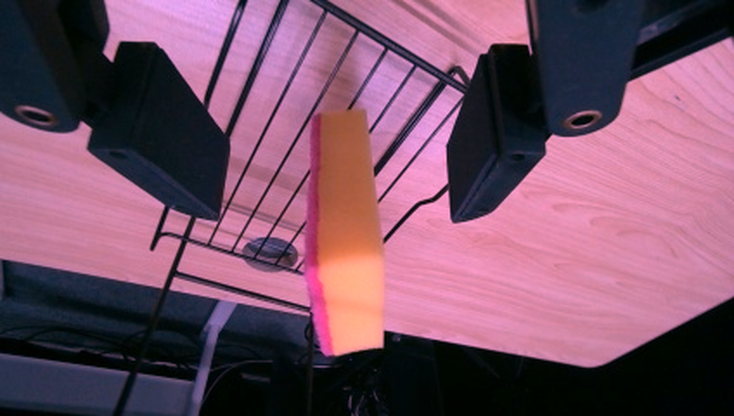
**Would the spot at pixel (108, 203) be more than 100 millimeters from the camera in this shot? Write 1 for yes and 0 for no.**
1

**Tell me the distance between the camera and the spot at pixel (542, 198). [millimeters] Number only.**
324

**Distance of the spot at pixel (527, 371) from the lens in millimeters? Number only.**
1344

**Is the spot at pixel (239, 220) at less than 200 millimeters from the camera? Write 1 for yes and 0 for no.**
0

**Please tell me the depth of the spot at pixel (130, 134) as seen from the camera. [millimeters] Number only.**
67

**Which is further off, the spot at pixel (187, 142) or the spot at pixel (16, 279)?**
spot at pixel (16, 279)

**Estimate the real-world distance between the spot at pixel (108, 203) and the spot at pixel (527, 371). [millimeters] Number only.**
1435

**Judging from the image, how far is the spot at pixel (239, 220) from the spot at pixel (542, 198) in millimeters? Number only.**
258

